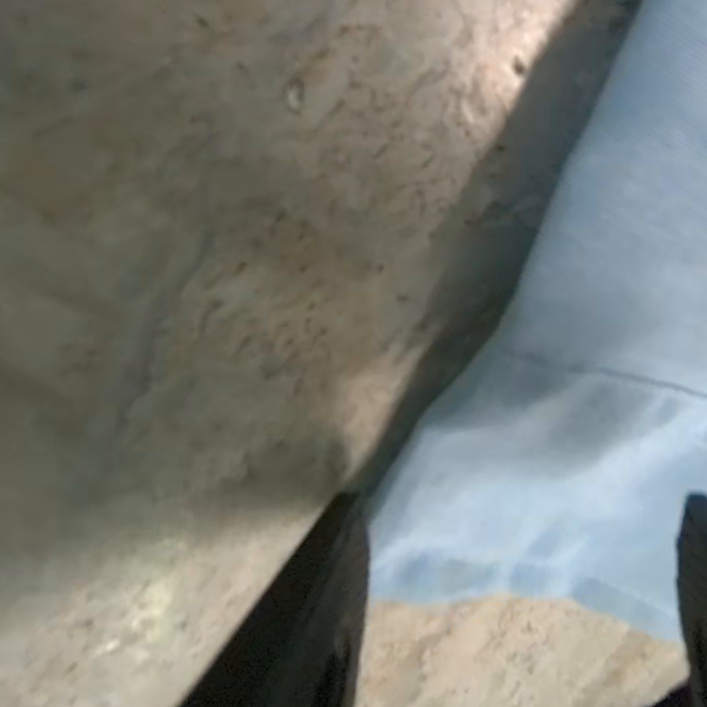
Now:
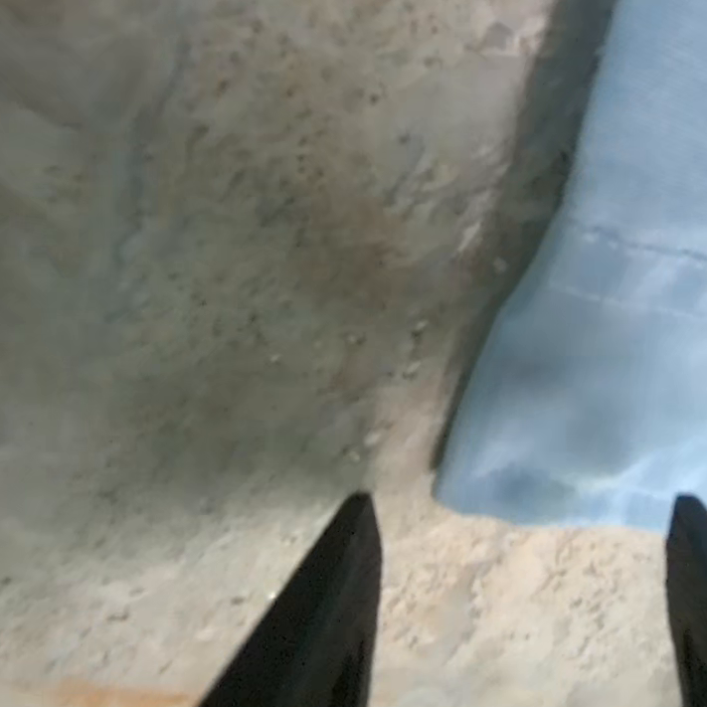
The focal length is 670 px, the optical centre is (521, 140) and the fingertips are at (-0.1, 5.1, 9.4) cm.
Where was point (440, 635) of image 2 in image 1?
[388, 701]
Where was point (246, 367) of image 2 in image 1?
[234, 499]
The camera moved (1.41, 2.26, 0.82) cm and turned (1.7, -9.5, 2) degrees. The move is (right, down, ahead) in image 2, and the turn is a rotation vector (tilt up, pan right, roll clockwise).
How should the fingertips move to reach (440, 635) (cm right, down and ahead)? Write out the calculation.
Match in image 1: (388, 701)
Lens distortion: small
Corrected for the turn = (388, 701) rotated by (-1.7, 9.5, -2) degrees = (519, 728)
Disparity in y = 728 - 635 = 93 px
Pixels from centre = 728 - 140 = 588 px
Depth = (focal length · move down - pixels from centre · move ahead) / disparity = (670 · 2.26 - 588 · 0.82) / 93 = (1514.2 - 482.16) / 93 = 1032.04 / 93 = 11.1 cm
Right of the camera ≈ -1.3 cm
Down from the camera ≈ 7.7 cm
From the fingertips = (right, down, depth) - fingertips = (-1.3, 7.7, 11.1) - (-0.1, 5.1, 9.4) = (-1.2, 2.6, 1.7) cm
Would closing now pinch that exact spot? no
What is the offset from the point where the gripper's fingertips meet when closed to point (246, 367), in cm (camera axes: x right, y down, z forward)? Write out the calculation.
Match in image 1: (234, 499)
Lens distortion: small
Corrected for the turn = (234, 499) rotated by (-1.7, 9.5, -2) degrees = (367, 513)
Disparity in y = 513 - 367 = 146 px
Pixels from centre = 513 - 140 = 373 px
Depth = (focal length · move down - pixels from centre · move ahead) / disparity = (670 · 2.26 - 373 · 0.82) / 146 = (1514.2 - 305.86) / 146 = 1208.34 / 146 = 8.3 cm
Right of the camera ≈ -3.4 cm
Down from the camera ≈ 2.6 cm
From the fingertips = (right, down, depth) - fingertips = (-3.4, 2.6, 8.3) - (-0.1, 5.1, 9.4) = (-3.3, -2.5, -1.1) cm
Would closing now pinch that exact spot? no
